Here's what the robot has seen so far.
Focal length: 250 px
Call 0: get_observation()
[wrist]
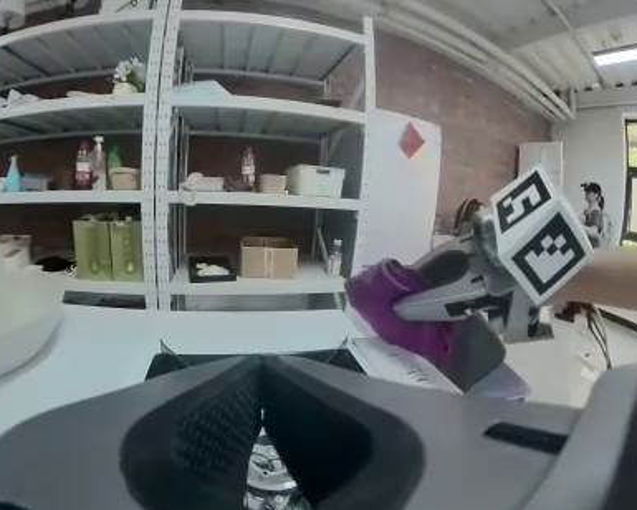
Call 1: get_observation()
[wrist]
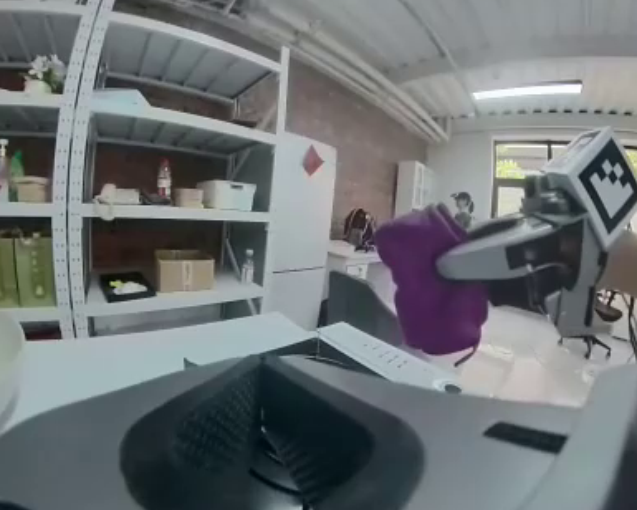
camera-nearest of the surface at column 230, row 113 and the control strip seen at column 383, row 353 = The control strip seen at column 383, row 353
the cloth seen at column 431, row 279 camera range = 22.8 cm
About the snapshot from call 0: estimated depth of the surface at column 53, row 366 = 21.7 cm
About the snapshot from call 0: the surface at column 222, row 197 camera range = 99.7 cm
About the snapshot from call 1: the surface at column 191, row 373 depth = 8.1 cm
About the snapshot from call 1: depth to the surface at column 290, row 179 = 146.7 cm
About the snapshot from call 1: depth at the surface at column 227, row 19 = 134.9 cm
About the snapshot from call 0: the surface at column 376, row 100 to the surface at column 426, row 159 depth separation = 45.8 cm
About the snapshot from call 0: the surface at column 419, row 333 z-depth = 28.6 cm
